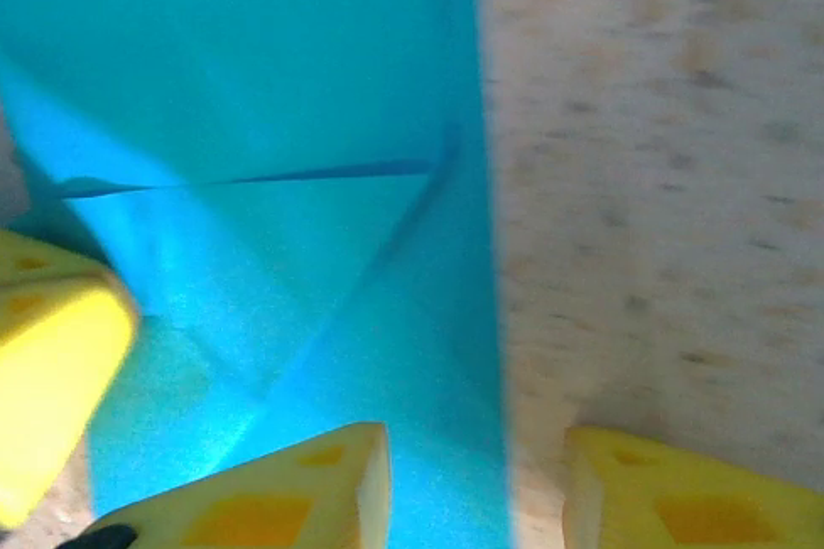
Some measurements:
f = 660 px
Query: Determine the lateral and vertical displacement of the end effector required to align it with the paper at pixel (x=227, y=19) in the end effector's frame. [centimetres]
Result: left by 3.8, then up by 5.4
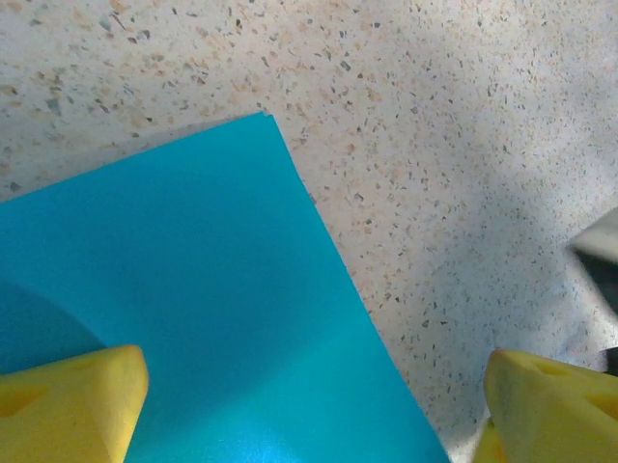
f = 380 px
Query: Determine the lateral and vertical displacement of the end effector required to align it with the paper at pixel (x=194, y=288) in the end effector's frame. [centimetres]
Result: left by 3.3, then up by 1.2
